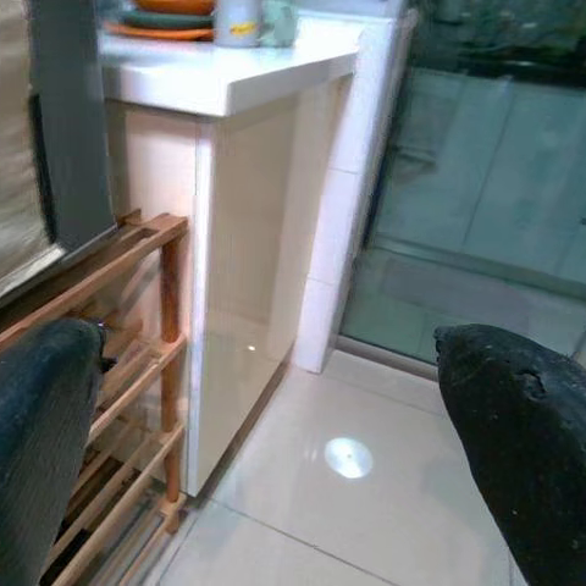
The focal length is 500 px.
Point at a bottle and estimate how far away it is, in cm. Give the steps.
Location: (239, 27)
Edges: (215, 23), (260, 23)
Apparent size = 260 - 215 = 45 px
Physical size: about 7.6 cm
Distance = focal length * physical size / apparent size = 500 * 7.6 / 45 = 84.4 cm
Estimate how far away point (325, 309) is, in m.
1.162
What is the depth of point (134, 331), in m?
0.679
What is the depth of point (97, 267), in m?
0.489
